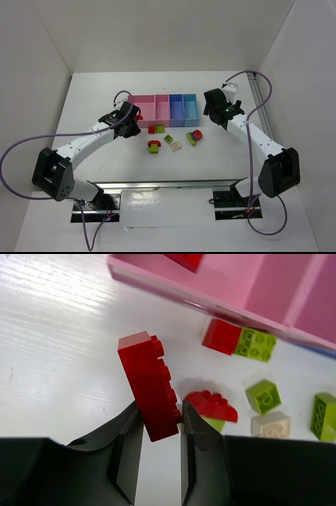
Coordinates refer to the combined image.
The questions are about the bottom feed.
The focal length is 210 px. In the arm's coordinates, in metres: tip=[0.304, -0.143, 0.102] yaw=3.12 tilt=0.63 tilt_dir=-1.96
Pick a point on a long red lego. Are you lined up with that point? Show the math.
Long red lego: at (149, 385)
Where the gripper would land if lowered vertically: (159, 405)
Offset right in the picture ≈ -0.010 m
Offset up in the picture ≈ 0.023 m
Picture right, in the arm's axes = (cos(yaw), sin(yaw)) = (cos(3.12), sin(3.12)) = (-1.000, 0.022)
Picture up, in the arm's axes = (-sin(yaw), cos(yaw)) = (-0.022, -1.000)
Move = offset right * picture right + offset up * picture up = -0.010 * (-1.000, 0.022) + 0.023 * (-0.022, -1.000) = (0.009, -0.023) m
Target = tip + move = (0.304, -0.143) + (0.009, -0.023) = (0.313, -0.166) m
Distance to move = sqrt(0.009^2 + (-0.023)^2) = 0.025 m
Lined up (within 0.02 m)? 0.025 >= 0.02, so no
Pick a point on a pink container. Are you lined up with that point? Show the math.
Pink container: at (231, 285)
Where the gripper would land if lowered vertically: (159, 405)
Offset right in the picture ≈ 0.097 m
Offset up in the picture ≈ 0.094 m
Picture right, in the arm's axes = (cos(yaw), sin(yaw)) = (cos(3.12), sin(3.12)) = (-1.000, 0.022)
Picture up, in the arm's axes = (-sin(yaw), cos(yaw)) = (-0.022, -1.000)
Move = offset right * picture right + offset up * picture up = 0.097 * (-1.000, 0.022) + 0.094 * (-0.022, -1.000) = (-0.099, -0.092) m
Target = tip + move = (0.304, -0.143) + (-0.099, -0.092) = (0.205, -0.235) m
Distance to move = sqrt((-0.099)^2 + (-0.092)^2) = 0.135 m
Lined up (within 0.02 m)? 0.135 >= 0.02, so no
